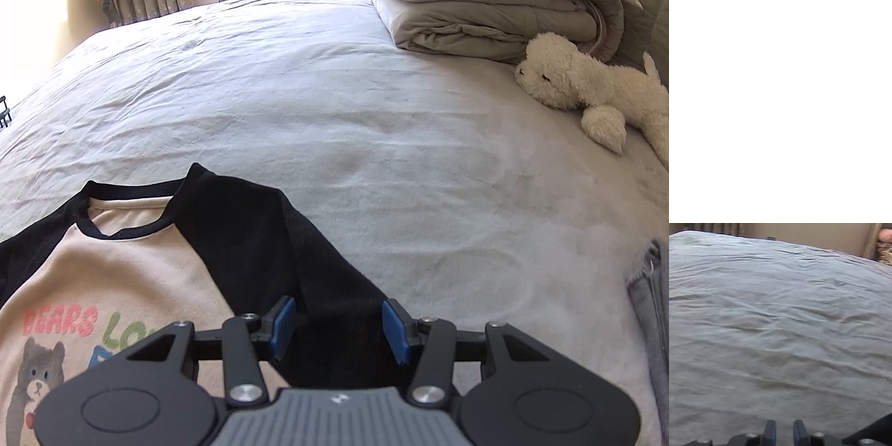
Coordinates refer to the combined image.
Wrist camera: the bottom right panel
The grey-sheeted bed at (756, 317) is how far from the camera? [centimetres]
41 cm.

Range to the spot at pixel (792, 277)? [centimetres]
67 cm.

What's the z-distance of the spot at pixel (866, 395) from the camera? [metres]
0.27 m.

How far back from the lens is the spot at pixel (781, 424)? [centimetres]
22 cm.

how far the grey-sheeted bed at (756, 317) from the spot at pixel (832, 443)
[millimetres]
339 mm.

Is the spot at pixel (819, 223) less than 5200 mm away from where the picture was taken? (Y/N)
Y.

